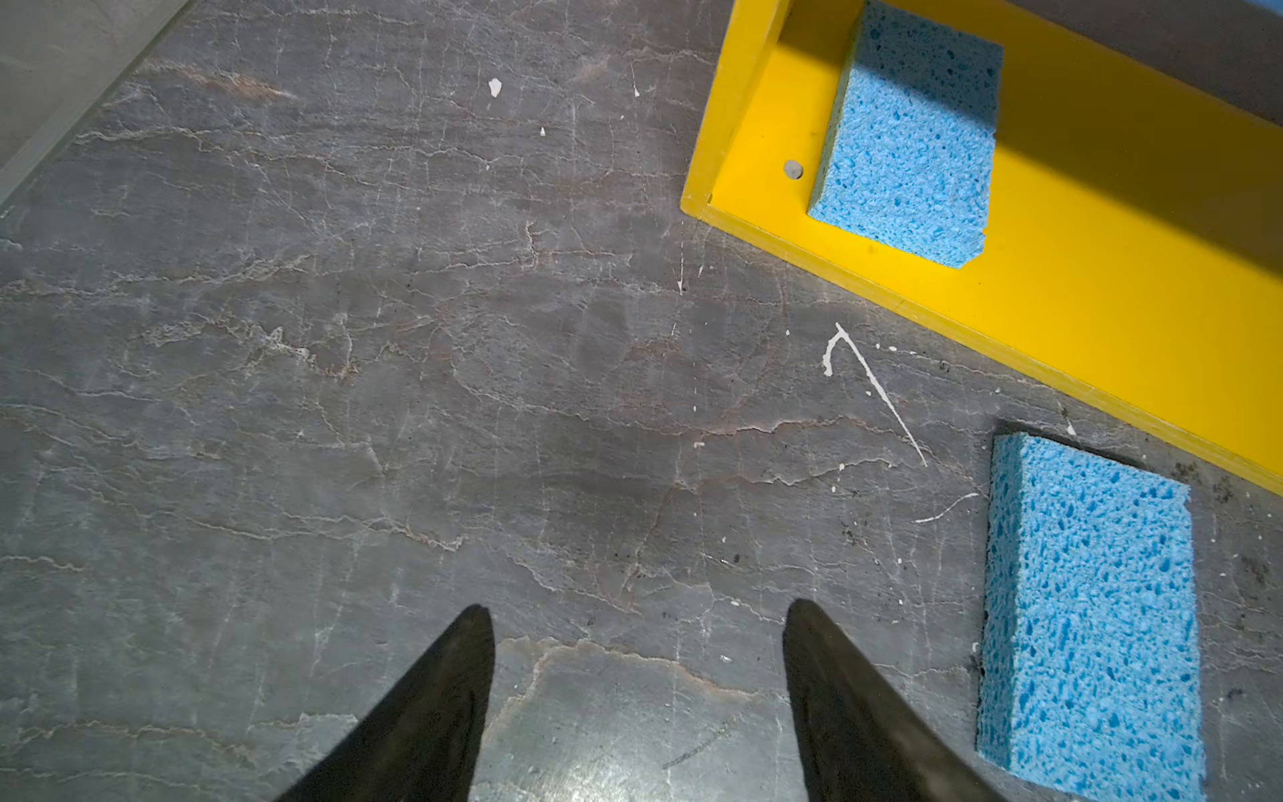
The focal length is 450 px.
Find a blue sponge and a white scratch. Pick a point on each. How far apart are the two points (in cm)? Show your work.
Blue sponge: at (906, 162), depth ≈ 20.5 cm
White scratch: at (839, 335), depth ≈ 21.0 cm
Gap in the image plane ≈ 7.9 cm
Depth gap = 21.0 - 20.5 = 0.5 cm
Total distance = sqrt(gap in the image plane^2 + depth gap^2) = sqrt(7.9^2 + 0.5^2) = 7.9 cm
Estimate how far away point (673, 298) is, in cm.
20.7
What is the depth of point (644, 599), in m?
0.174
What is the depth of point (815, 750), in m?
0.082
